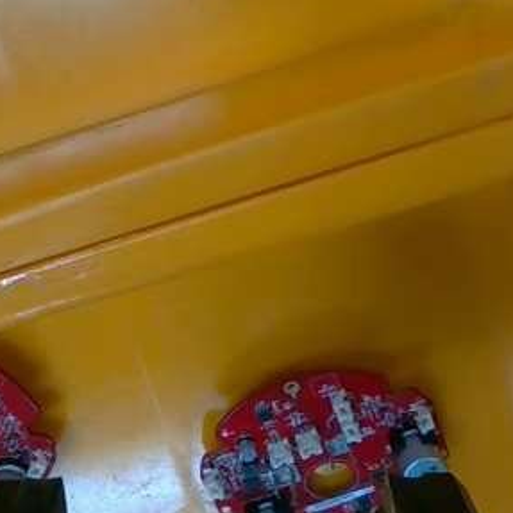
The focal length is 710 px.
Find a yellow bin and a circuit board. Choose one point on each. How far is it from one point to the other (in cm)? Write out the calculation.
Yellow bin: at (152, 27), depth ≈ 23.0 cm
Circuit board: at (286, 437), depth ≈ 25.7 cm
Gap in the image plane ≈ 15.2 cm
Depth gap = 25.7 - 23.0 = 2.7 cm
Straight-line distance = √(gap in the image plane² + depth gap²) = √(15.2² + 2.7²) = 15.4 cm
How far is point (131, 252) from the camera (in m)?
0.182
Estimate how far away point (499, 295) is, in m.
0.257
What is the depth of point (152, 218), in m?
0.180
